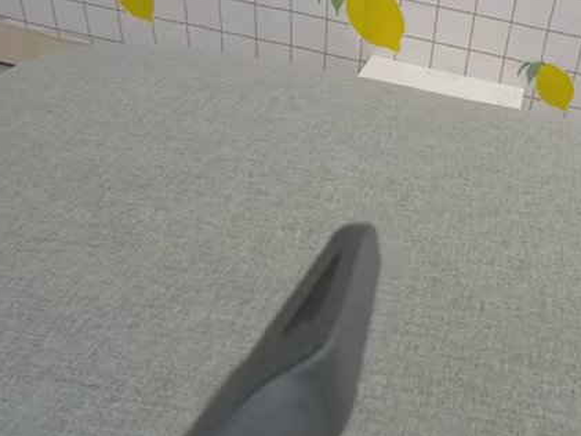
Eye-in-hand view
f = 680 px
What is the direct line distance between the surface at column 413, row 391 and the surface at column 170, row 3? Tell me briefly.
Answer: Just about 34.1 inches.
What is the direct line distance between the surface at column 572, row 261 and the surface at column 169, row 87? Tell me briefly.
Answer: Just about 9.6 inches.
What is the direct line distance between the surface at column 418, row 178 and the surface at column 487, row 197? Tell me briefly.
Answer: Just about 1.4 inches.
Say whether the surface at column 572, row 261 sits closer to the lens than the surface at column 413, row 391 does. Yes or no?
Answer: No.
Which one is farther, camera-wise: the surface at column 170, row 3 or the surface at column 376, row 425? Answer in a sentence.
Answer: The surface at column 170, row 3 sits farther back.
